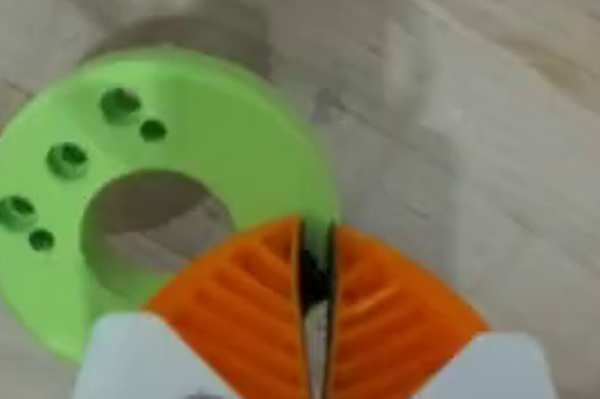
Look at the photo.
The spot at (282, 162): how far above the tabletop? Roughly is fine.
approximately 78 millimetres

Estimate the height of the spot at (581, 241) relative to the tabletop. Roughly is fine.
approximately 0 millimetres

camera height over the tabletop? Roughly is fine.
approximately 253 millimetres

